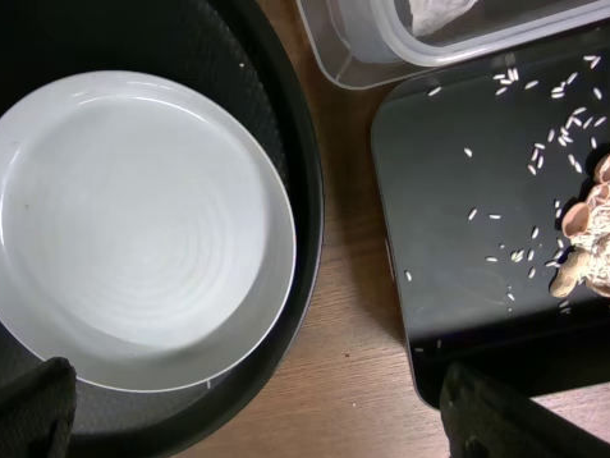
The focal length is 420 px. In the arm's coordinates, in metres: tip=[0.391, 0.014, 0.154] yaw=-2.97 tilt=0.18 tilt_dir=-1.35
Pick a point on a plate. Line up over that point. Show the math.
Plate: pixel (129, 242)
Where the gripper would land: (259, 225)
Error right in the picture ≈ -0.079 m
Error up in the picture ≈ -0.012 m
Picture right, in the arm's axes = (cos(yaw), sin(yaw)) = (cos(-2.97), sin(-2.97)) = (-0.985, -0.171)
Picture up, in the arm's axes = (-sin(yaw), cos(yaw)) = (0.171, -0.985)
Move = error right × picture right + error up × picture up = -0.079 × (-0.985, -0.171) + (-0.012) × (0.171, -0.985) = (0.076, 0.025) m
Goal = tip + move = (0.391, 0.014) + (0.076, 0.025) = (0.467, 0.039) m
Length of the move = √(0.076² + 0.025²) = 0.080 m
Lined up before moving (within 0.02 m)? 0.080 ≥ 0.02, so no
